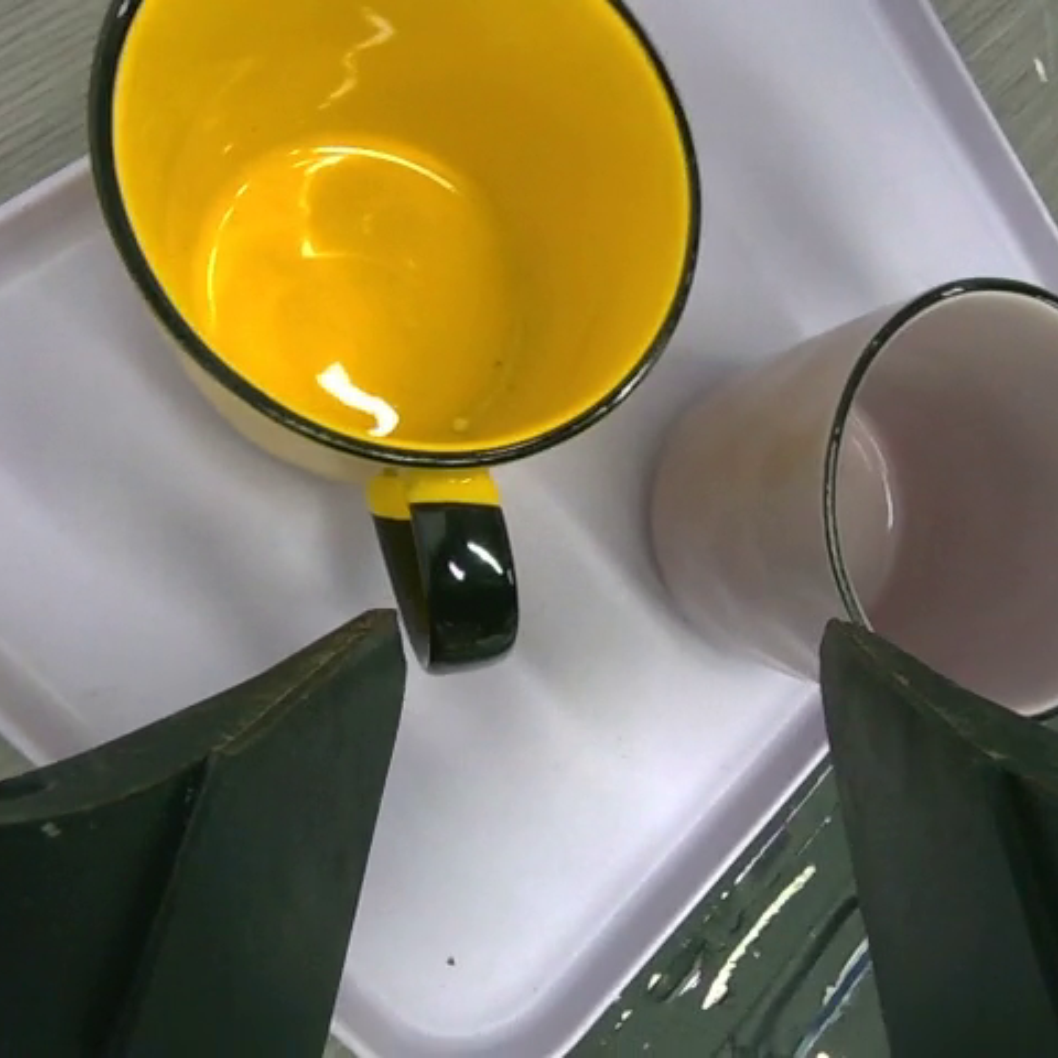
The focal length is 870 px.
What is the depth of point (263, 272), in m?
0.189
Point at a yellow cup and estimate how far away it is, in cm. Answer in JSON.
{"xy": [404, 221], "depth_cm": 19.6}
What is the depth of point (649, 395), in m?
0.235
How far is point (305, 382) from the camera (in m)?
0.192
